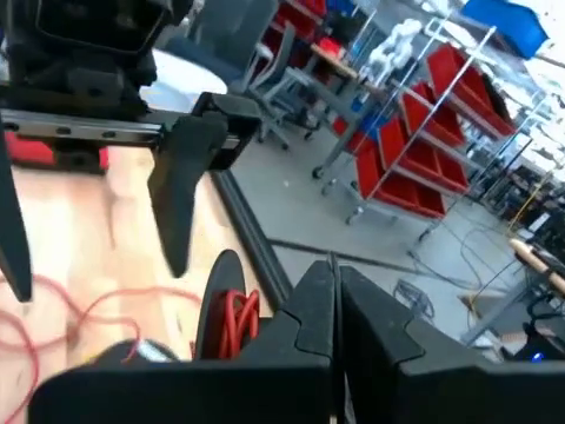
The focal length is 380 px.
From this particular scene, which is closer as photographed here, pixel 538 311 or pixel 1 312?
pixel 1 312

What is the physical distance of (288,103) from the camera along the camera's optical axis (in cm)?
366.7

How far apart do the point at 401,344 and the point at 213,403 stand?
0.04 metres

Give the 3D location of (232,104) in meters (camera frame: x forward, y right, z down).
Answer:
(0.215, -0.028, -0.060)

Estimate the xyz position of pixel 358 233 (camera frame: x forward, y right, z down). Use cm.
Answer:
(305.3, 61.5, 17.6)

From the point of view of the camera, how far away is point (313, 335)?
0.07 m

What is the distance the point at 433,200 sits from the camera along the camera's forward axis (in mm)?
3543

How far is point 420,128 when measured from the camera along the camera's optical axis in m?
2.84

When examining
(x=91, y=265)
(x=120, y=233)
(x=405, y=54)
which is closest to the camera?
(x=91, y=265)

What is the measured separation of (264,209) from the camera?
250.3cm

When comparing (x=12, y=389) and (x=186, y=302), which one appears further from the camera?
(x=186, y=302)

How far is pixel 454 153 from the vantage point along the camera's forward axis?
321.7 centimetres

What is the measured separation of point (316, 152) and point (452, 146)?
1.51 meters

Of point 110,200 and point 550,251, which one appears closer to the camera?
point 110,200

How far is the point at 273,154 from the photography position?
3527 millimetres

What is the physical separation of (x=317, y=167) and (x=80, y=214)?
339.7 centimetres

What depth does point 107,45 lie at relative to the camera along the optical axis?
17.8 cm

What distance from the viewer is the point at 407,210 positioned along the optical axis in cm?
335.5

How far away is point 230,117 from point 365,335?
0.17 m

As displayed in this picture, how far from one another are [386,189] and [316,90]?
119.7 cm

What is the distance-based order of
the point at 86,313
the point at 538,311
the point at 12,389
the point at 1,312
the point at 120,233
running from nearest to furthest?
the point at 12,389
the point at 1,312
the point at 86,313
the point at 120,233
the point at 538,311

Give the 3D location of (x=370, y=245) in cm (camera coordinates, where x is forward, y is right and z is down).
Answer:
(296.4, 69.1, 26.4)

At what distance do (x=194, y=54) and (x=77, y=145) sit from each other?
2714mm

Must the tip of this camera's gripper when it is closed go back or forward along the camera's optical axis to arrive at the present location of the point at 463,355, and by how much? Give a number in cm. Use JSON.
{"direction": "back", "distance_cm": 5.1}

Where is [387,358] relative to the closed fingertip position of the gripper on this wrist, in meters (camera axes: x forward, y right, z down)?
(-0.048, 0.002, 0.005)

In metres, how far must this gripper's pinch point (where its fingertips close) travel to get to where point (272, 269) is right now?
0.41

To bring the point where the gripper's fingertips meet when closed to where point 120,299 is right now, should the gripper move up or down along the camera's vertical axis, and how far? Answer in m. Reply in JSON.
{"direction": "down", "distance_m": 0.065}
